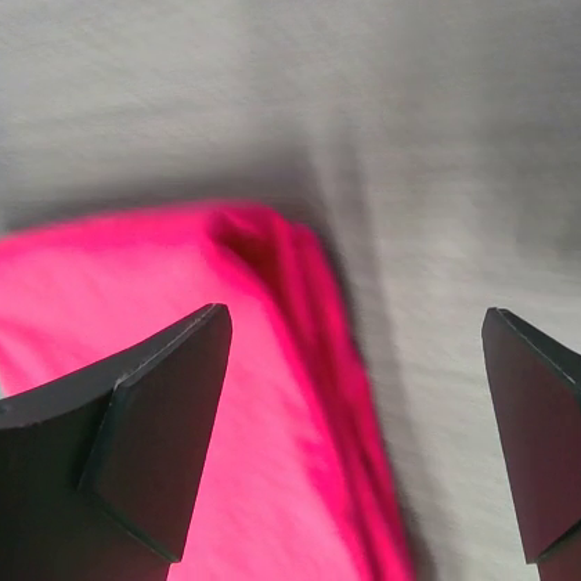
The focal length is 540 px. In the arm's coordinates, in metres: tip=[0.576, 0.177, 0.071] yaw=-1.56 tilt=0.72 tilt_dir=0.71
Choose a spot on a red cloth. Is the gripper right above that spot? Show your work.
Red cloth: at (298, 504)
Going straight down, the gripper lands at: (418, 264)
Gap right in the image ≈ -0.035 m
Gap up in the image ≈ -0.100 m
Image right, in the arm's axes = (cos(yaw), sin(yaw)) = (cos(-1.56), sin(-1.56)) = (0.011, -1.000)
Image up, in the arm's axes = (-sin(yaw), cos(yaw)) = (1.000, 0.011)
Move = gap right * image right + gap up * image up = -0.035 * (0.011, -1.000) + (-0.100) * (1.000, 0.011) = (-0.100, 0.034) m
Target = tip + move = (0.576, 0.177) + (-0.100, 0.034) = (0.476, 0.211) m
Distance to move = sqrt((-0.100)^2 + 0.034^2) = 0.106 m
Lined up (within 0.02 m)? 0.106 >= 0.02, so no
